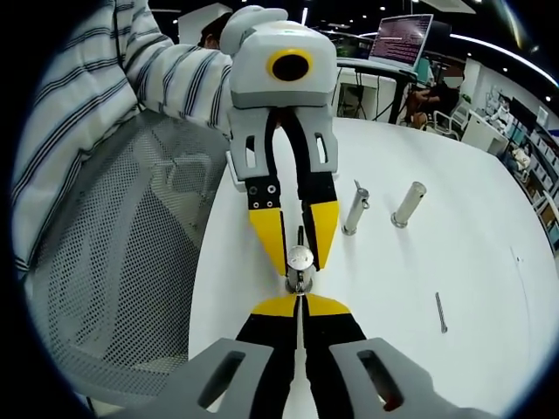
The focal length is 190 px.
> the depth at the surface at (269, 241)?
The depth is 11.6 centimeters.
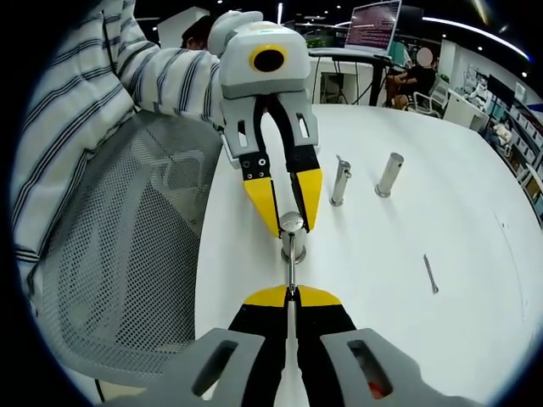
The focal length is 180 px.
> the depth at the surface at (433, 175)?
The depth is 25.5 centimeters.
